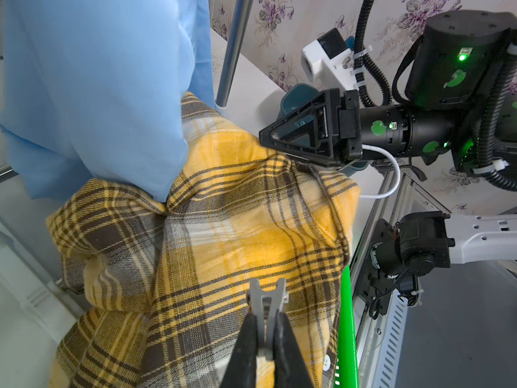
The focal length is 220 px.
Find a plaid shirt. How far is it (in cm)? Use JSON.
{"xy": [256, 214], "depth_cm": 21.6}
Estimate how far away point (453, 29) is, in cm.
17.8
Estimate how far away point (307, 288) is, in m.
0.196
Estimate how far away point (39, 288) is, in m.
0.261
